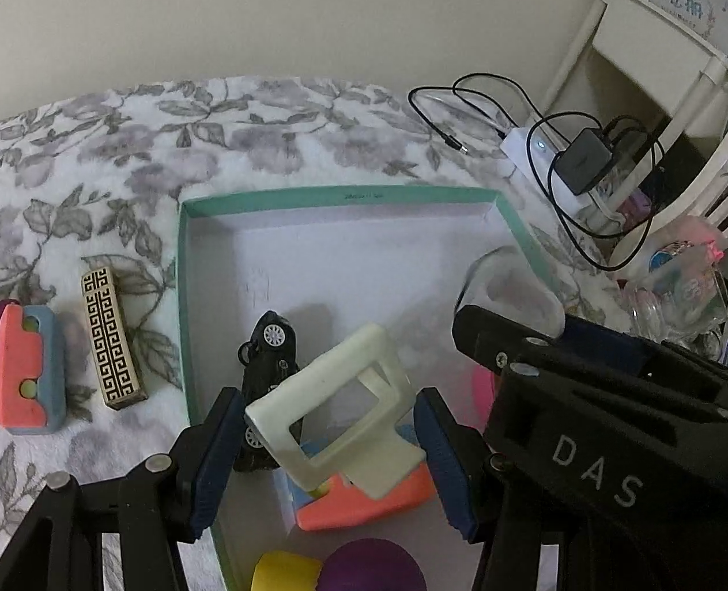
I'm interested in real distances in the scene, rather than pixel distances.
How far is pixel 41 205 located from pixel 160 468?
253mm

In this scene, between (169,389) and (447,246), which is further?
(447,246)

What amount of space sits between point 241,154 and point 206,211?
8.4 cm

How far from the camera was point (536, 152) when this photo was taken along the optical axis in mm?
332

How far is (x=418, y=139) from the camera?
0.319 metres

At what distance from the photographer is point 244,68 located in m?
0.333

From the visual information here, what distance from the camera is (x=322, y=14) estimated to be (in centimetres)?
30.5

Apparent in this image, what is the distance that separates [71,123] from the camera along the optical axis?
0.756 feet

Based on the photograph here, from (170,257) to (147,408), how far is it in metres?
0.094

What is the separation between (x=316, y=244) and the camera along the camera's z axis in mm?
221

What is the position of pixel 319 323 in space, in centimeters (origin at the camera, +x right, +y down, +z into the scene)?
(-2.5, 1.6, 19.5)

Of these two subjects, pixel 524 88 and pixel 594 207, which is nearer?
pixel 594 207

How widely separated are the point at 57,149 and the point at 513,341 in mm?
370

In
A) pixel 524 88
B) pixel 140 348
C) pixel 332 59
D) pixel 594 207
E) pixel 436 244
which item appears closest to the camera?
pixel 140 348

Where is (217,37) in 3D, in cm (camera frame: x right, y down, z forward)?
(-15.2, -28.9, 29.0)

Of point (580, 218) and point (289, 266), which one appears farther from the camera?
point (580, 218)

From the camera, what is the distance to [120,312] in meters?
0.158

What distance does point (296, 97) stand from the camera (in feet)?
1.029

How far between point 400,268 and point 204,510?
18.7 centimetres

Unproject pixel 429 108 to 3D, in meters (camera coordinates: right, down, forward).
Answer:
(0.080, -0.217, 0.368)

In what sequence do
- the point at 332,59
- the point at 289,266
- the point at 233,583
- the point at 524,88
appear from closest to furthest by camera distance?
the point at 233,583
the point at 289,266
the point at 332,59
the point at 524,88

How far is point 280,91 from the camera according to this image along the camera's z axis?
31.2cm

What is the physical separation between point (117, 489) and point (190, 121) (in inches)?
11.95
